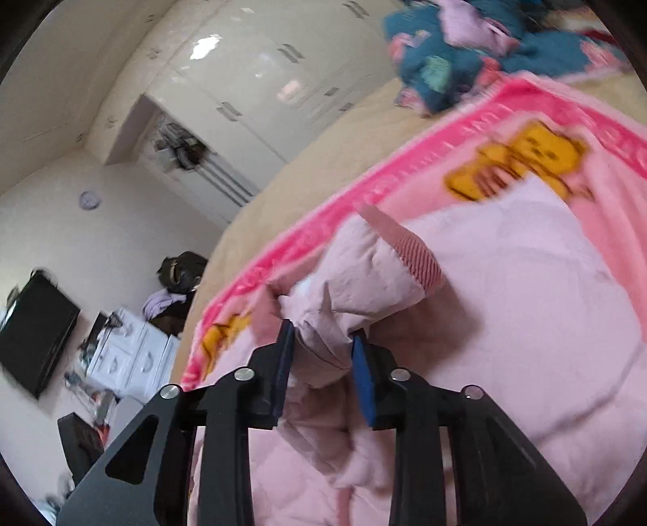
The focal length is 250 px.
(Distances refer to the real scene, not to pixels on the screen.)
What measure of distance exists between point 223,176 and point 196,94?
1229mm

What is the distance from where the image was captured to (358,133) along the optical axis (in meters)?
0.829

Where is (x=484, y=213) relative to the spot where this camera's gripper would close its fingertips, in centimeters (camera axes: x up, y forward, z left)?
(8.8, 7.4, -15.9)

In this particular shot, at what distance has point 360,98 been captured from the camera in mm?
1933

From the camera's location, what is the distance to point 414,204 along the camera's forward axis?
331 mm

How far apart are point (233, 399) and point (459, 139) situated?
46.5cm

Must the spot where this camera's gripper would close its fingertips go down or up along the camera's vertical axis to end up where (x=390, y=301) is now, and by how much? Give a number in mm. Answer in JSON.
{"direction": "up", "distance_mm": 19}

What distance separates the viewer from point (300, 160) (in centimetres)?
120.6

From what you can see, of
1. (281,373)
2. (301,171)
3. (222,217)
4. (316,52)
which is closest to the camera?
(281,373)

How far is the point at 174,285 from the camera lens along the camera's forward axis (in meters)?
1.858

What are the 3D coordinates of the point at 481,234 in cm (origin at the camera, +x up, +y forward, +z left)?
(2.9, 19.3, -14.7)

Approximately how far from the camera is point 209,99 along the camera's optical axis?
1.769 metres

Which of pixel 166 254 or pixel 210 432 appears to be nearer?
pixel 210 432

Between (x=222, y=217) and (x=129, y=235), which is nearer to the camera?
(x=129, y=235)

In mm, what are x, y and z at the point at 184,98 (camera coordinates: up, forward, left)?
(1605, 1703, 1319)

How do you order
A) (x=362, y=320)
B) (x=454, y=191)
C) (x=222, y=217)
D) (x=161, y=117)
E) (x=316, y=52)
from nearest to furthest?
1. (x=362, y=320)
2. (x=454, y=191)
3. (x=316, y=52)
4. (x=161, y=117)
5. (x=222, y=217)

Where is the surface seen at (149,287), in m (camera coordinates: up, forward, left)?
(-0.200, 1.834, 1.546)

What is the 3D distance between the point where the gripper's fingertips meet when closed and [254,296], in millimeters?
413

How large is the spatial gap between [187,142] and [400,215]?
3111 millimetres

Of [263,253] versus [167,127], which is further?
[167,127]

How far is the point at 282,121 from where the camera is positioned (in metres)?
2.021

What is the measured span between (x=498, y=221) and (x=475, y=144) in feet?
0.695

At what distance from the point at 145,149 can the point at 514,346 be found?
3.693m

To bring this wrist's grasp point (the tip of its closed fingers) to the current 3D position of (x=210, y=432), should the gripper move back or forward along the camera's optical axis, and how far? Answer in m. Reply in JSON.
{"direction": "back", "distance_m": 0.077}

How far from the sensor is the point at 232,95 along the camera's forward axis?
1790mm

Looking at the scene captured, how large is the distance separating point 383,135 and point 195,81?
216.3cm

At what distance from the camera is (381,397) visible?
0.233ft
